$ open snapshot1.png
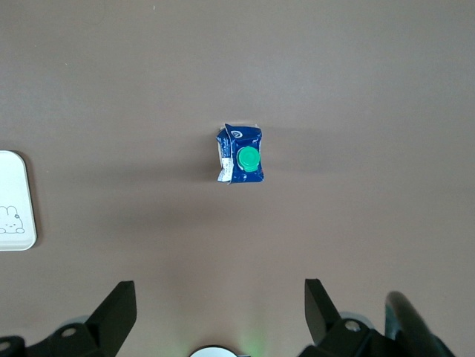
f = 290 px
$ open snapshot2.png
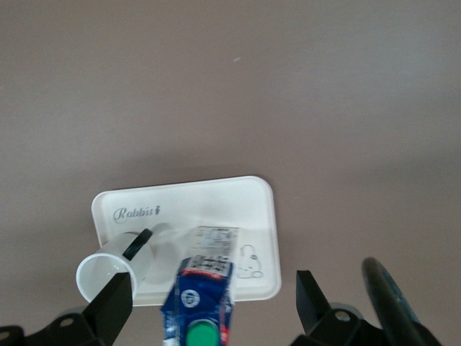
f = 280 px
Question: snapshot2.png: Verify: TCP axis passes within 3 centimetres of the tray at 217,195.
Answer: Yep.

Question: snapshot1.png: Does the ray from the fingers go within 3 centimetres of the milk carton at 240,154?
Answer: Nope.

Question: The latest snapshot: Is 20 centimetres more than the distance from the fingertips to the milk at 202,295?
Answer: Yep.

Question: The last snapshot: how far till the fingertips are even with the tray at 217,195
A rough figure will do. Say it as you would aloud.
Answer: Thirty centimetres.

